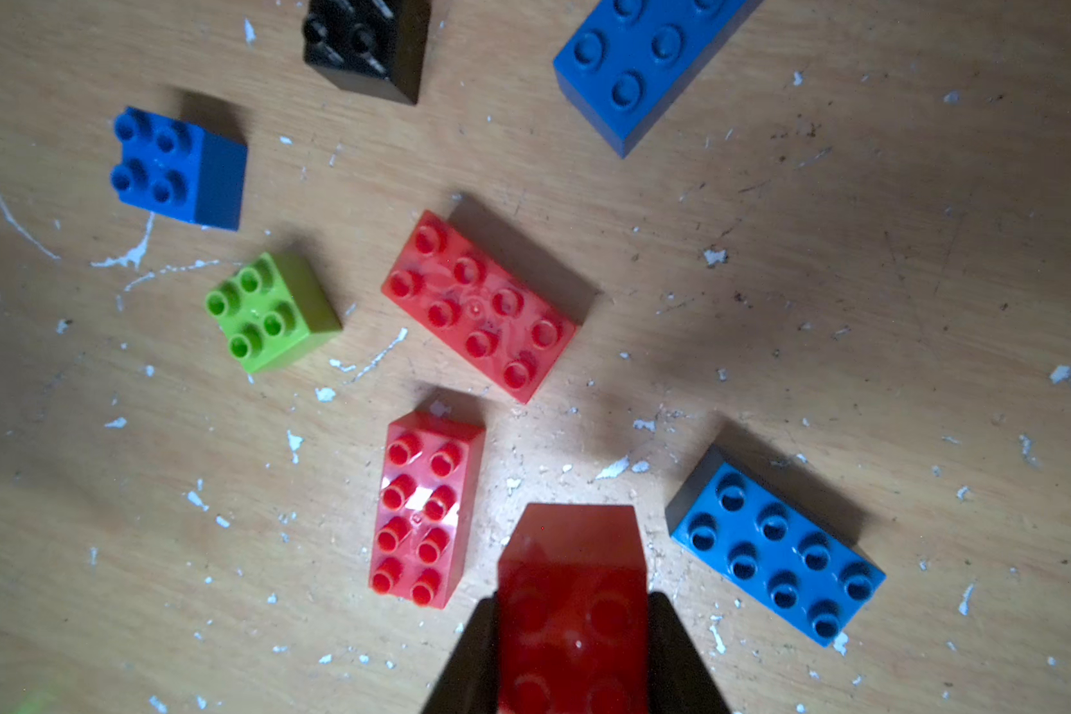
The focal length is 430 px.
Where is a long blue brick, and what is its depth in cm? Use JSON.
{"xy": [737, 526], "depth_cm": 14.5}
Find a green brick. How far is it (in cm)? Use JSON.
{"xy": [270, 308], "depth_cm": 15.7}
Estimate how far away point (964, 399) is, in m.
0.15
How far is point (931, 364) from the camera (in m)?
0.15
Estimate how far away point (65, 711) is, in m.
0.23
